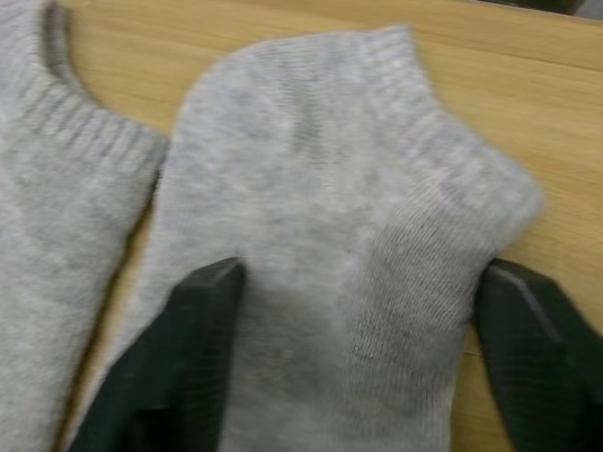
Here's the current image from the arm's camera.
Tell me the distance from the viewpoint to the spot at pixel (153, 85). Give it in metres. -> 0.13
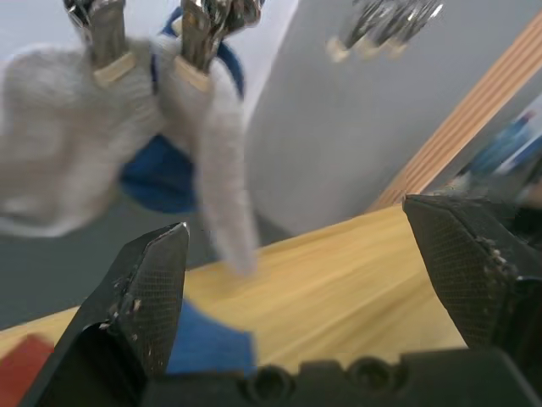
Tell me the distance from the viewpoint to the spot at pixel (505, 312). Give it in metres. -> 0.06
